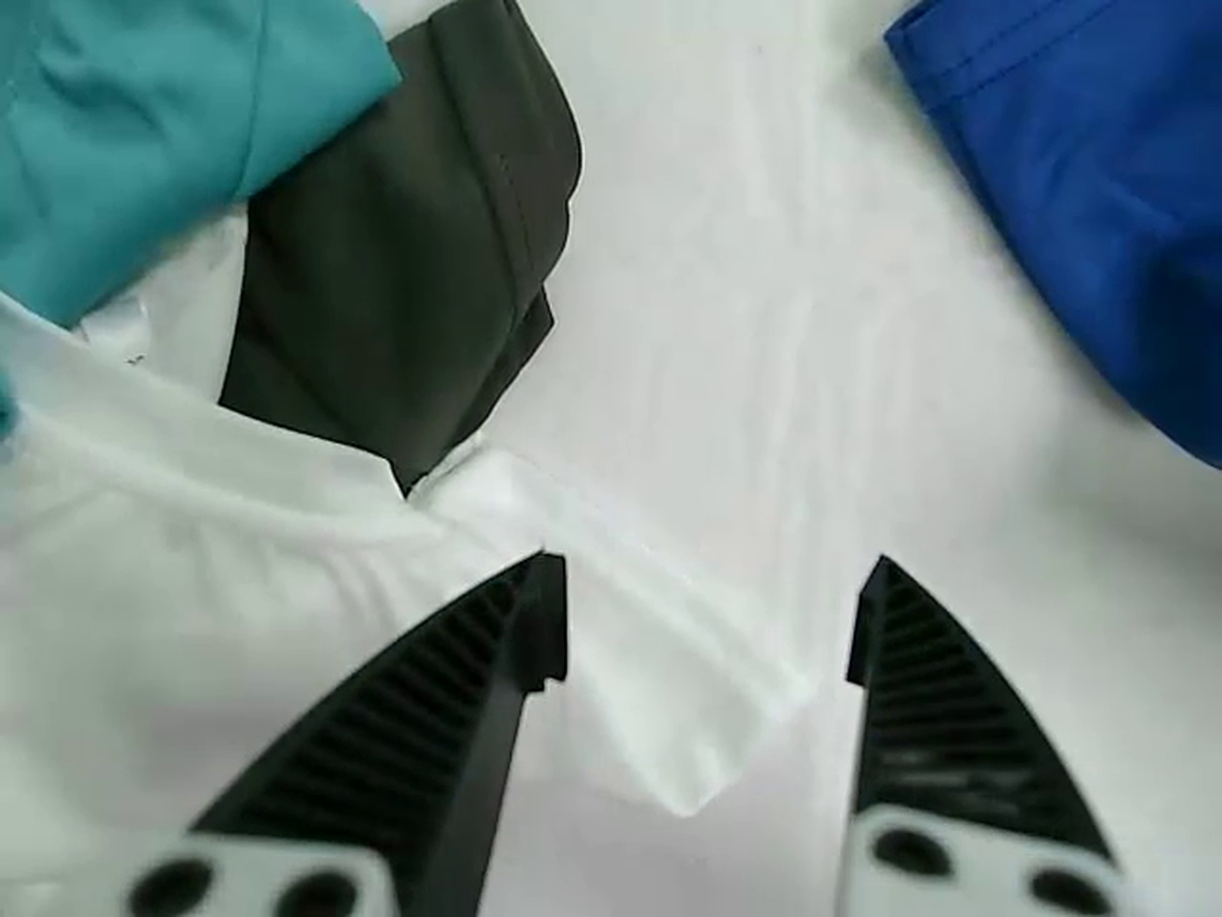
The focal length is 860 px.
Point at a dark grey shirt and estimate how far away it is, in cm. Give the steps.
Position in the image: (400, 247)
Opposite edges: (283, 427), (549, 62)
Span in pixels = √((549 − 283)² + (427 − 62)²) = 452 px
Real span ≈ 10.1 cm
Distance = focal length × real span / span in pixels = 860 × 10.1 / 452 = 19.2 cm
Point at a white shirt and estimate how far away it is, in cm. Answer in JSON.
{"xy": [228, 610], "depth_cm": 21.0}
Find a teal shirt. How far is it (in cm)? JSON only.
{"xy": [153, 115], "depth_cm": 16.7}
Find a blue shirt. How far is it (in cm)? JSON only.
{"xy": [1091, 193], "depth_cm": 18.7}
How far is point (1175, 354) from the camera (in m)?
0.188
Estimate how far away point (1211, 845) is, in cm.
21.5
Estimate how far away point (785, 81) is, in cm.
20.0
